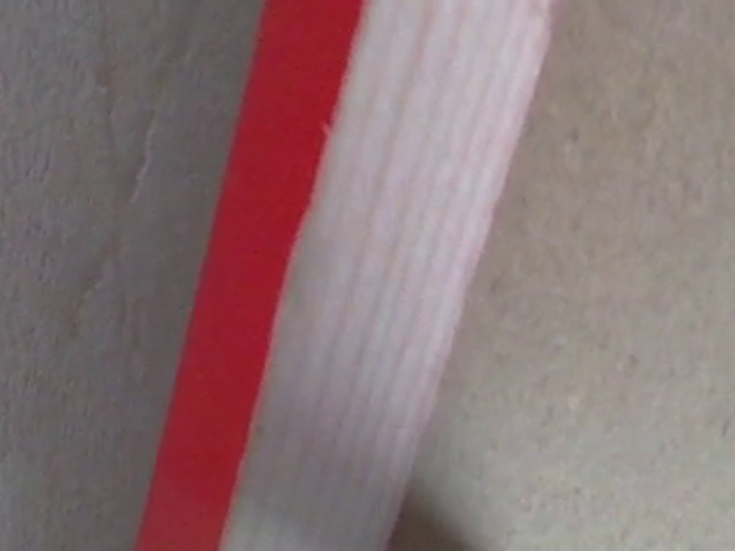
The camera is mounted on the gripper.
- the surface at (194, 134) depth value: 119 millimetres
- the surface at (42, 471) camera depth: 115 millimetres
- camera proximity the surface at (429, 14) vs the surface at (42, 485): the surface at (429, 14)
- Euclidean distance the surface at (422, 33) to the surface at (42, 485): 77 millimetres
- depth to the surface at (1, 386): 111 millimetres
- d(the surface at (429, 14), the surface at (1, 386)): 71 millimetres
